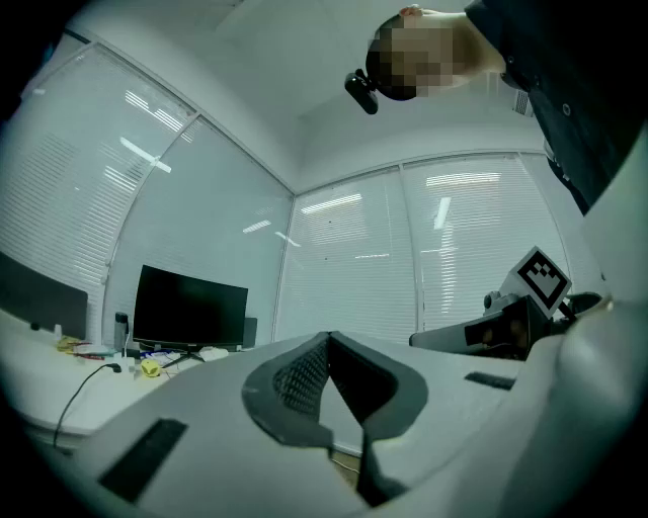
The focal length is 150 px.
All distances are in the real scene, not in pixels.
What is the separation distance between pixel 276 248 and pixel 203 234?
0.685 metres

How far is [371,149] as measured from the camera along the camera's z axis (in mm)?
1397

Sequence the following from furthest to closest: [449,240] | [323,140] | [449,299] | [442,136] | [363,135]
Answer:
[323,140] → [363,135] → [442,136] → [449,240] → [449,299]

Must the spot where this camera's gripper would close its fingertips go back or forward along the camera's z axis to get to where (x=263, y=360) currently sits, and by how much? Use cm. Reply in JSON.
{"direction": "back", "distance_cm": 4.3}

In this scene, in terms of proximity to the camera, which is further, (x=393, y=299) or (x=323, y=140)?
(x=323, y=140)

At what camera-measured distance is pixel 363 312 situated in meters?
1.008

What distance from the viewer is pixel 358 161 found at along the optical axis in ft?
4.680

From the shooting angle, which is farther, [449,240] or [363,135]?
[363,135]

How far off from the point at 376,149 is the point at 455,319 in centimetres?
166.3

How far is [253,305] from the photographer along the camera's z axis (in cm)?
117.0

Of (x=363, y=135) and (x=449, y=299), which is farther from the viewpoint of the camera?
(x=363, y=135)

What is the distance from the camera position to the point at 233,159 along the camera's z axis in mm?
1038

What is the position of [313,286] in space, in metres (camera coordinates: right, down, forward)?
(-0.099, 0.245, 1.262)

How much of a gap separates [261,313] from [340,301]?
690 millimetres

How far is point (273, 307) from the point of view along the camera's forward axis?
135.0 cm

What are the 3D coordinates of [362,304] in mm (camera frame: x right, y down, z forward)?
(264, 325, 1028)

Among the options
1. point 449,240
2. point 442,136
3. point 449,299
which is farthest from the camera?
point 442,136

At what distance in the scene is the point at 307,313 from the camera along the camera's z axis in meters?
1.219

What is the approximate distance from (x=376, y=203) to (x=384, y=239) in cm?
33.1

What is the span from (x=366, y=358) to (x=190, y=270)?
1.115 meters

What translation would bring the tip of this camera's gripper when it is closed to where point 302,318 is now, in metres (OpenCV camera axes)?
(-0.201, 0.457, 1.117)

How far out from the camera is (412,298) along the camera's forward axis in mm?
882

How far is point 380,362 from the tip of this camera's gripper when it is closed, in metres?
0.050

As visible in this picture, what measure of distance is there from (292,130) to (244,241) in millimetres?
1700

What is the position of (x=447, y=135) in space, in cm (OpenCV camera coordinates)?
(120.2, -121.4, 102.2)

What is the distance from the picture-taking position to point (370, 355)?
0.234 ft

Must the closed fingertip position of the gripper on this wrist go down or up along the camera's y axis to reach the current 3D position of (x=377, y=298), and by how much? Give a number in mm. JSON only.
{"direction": "down", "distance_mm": 229}
